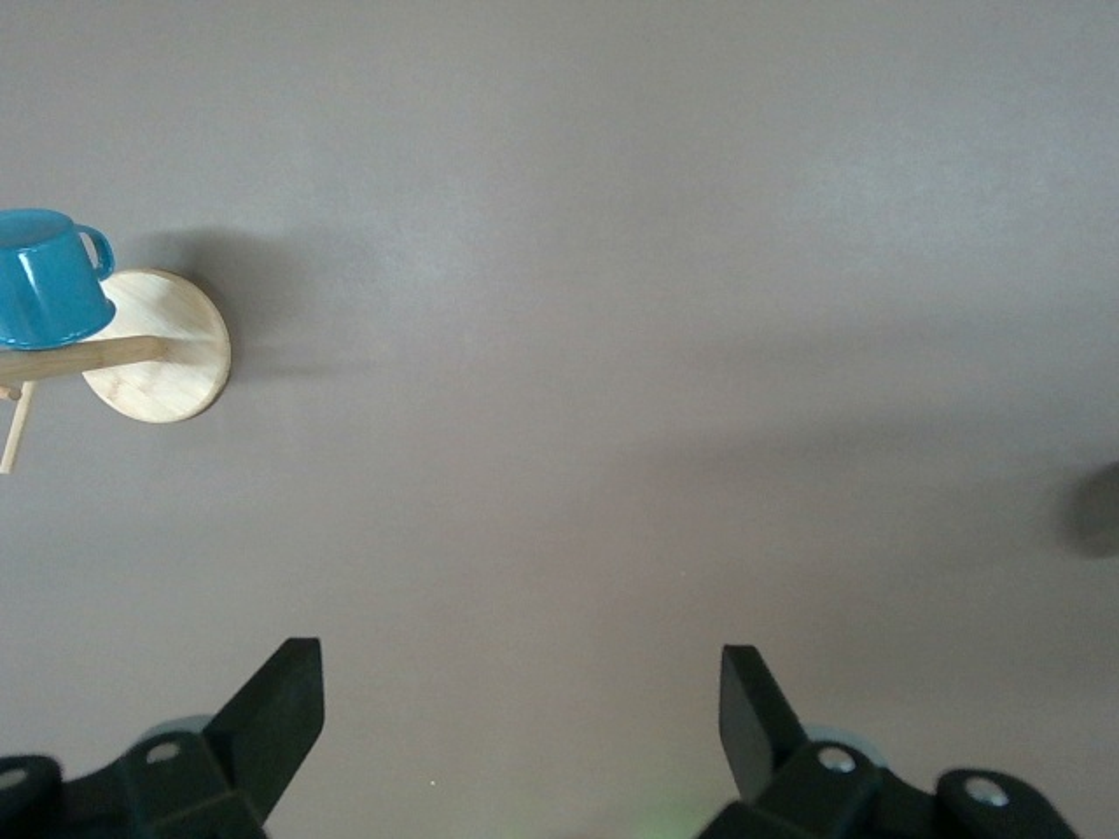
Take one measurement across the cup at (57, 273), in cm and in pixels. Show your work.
Real span ≈ 8.8 cm
Edge pixels: (57, 212), (57, 346)
Apparent span = 346 - 212 = 134 px
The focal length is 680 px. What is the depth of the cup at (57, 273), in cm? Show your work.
Distance from the camera = focal length × real span / apparent span = 680 × 8.8 / 134 = 44.7 cm
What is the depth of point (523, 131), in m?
0.54
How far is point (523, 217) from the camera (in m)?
0.56
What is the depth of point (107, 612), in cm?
63.9
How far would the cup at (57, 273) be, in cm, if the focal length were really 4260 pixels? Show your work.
Distance from the camera = focal length × real span / apparent span = 4260 × 8.8 / 134 = 279.8 cm
